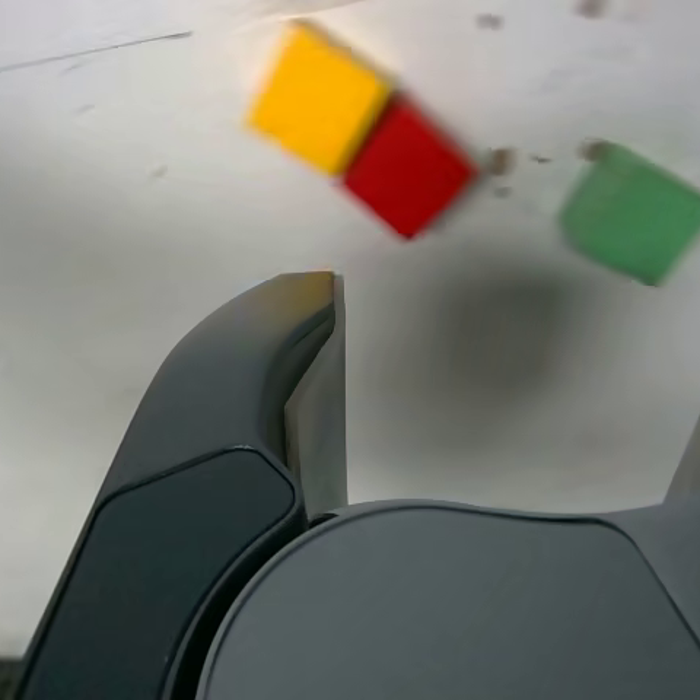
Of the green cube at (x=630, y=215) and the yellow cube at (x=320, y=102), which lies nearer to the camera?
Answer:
The yellow cube.
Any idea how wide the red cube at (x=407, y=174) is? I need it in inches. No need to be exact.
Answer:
Around 2 in.
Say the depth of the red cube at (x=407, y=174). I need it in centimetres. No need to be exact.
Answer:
Around 23 cm.
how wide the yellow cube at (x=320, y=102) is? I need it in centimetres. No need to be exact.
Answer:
Around 4 cm.
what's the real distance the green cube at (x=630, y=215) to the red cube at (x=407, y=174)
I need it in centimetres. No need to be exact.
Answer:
Around 11 cm.
